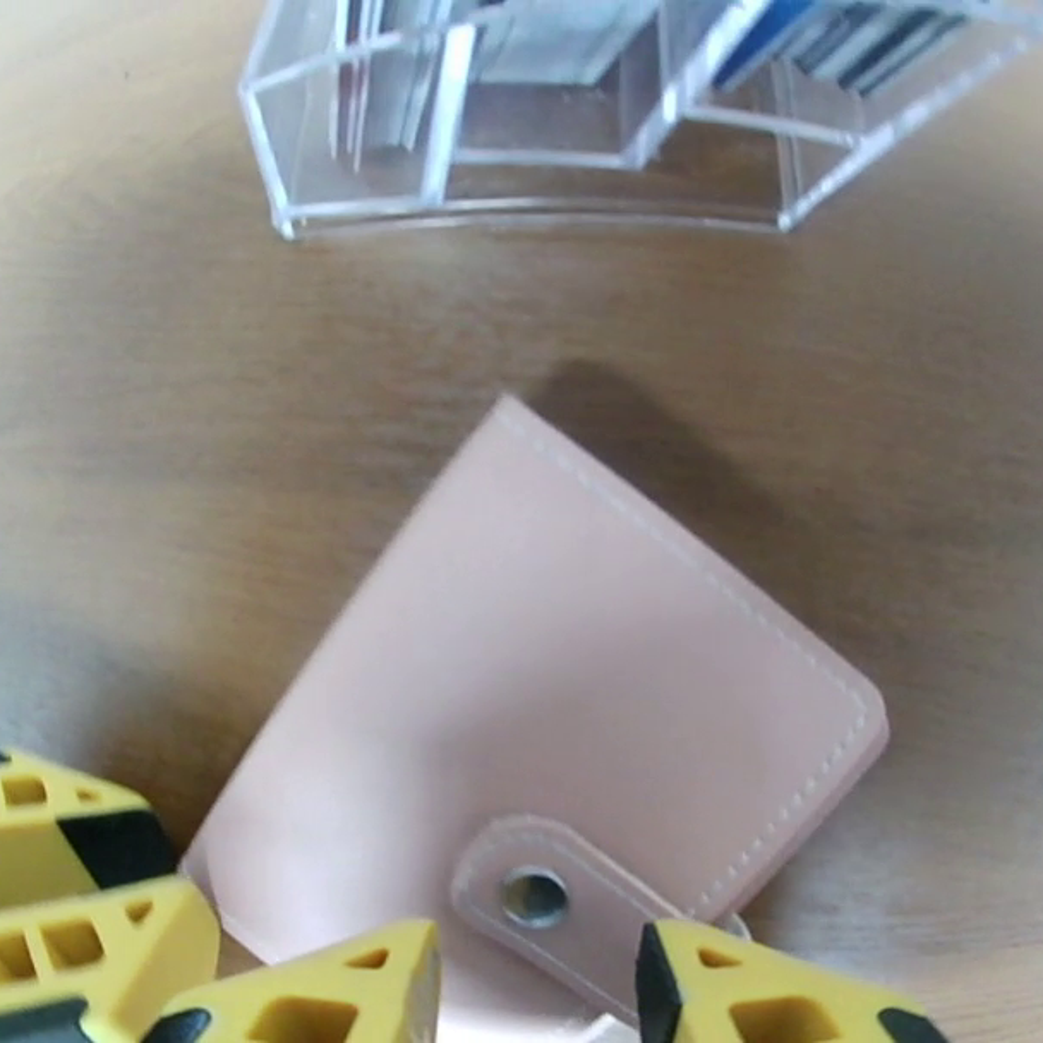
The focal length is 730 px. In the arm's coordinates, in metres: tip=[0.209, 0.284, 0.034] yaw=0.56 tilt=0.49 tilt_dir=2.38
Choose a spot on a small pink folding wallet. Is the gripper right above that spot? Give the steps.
Small pink folding wallet: pixel (556, 736)
Where the gripper would land: (593, 896)
Offset right in the picture ~ -0.006 m
Offset up in the picture ~ 0.025 m
Picture right, in the arm's axes = (cos(yaw), sin(yaw)) = (cos(0.56), sin(0.56)) = (0.847, 0.531)
Picture up, in the arm's axes = (-sin(yaw), cos(yaw)) = (-0.531, 0.847)
Move = offset right * picture right + offset up * picture up = -0.006 * (0.847, 0.531) + 0.025 * (-0.531, 0.847) = (-0.018, 0.018) m
Target = tip + move = (0.209, 0.284) + (-0.018, 0.018) = (0.191, 0.302) m
Distance to move = sqrt((-0.018)**2 + 0.018**2) = 0.025 m
Lined up (within 0.02 m)? 0.025 >= 0.02, so no
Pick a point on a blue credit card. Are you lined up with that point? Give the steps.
Blue credit card: pixel (747, 59)
Where the gripper would land: (593, 896)
Offset right in the picture ~ 0.024 m
Offset up in the picture ~ 0.114 m
Picture right, in the arm's axes = (cos(yaw), sin(yaw)) = (cos(0.56), sin(0.56)) = (0.847, 0.531)
Picture up, in the arm's axes = (-sin(yaw), cos(yaw)) = (-0.531, 0.847)
Move = offset right * picture right + offset up * picture up = 0.024 * (0.847, 0.531) + 0.114 * (-0.531, 0.847) = (-0.040, 0.109) m
Target = tip + move = (0.209, 0.284) + (-0.040, 0.109) = (0.169, 0.393) m
Distance to move = sqrt((-0.040)**2 + 0.109**2) = 0.116 m
Lined up (within 0.02 m)? 0.116 >= 0.02, so no
